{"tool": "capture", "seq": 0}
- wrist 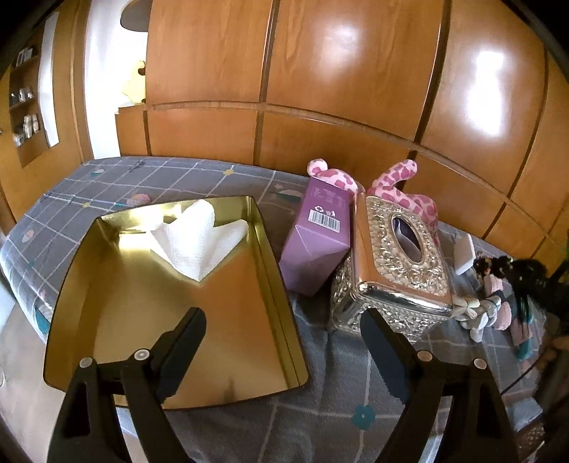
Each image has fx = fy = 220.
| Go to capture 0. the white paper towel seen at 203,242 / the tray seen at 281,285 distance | 5.1 inches. |
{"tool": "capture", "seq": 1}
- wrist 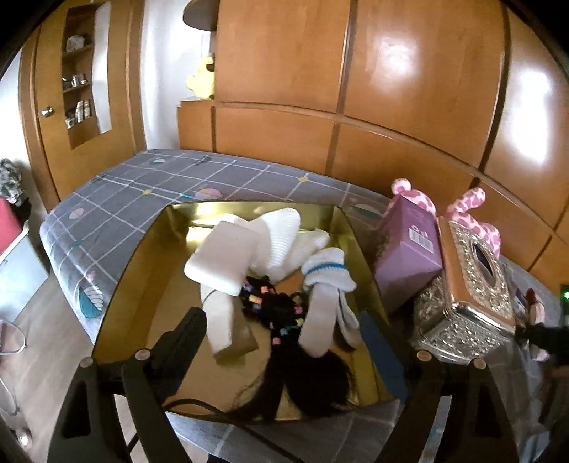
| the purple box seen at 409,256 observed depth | 7.7 inches. |
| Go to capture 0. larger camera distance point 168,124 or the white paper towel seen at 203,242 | Point 168,124. |
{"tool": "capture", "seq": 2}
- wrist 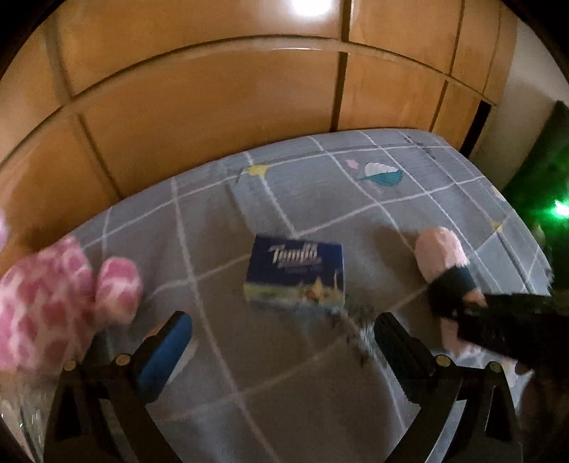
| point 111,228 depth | 8.1 inches. |
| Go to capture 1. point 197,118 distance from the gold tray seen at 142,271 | 24.2 inches. |
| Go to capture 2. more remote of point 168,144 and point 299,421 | Point 168,144. |
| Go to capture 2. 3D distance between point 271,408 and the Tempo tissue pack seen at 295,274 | 4.0 inches. |
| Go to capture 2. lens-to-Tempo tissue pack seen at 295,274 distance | 6.2 inches. |
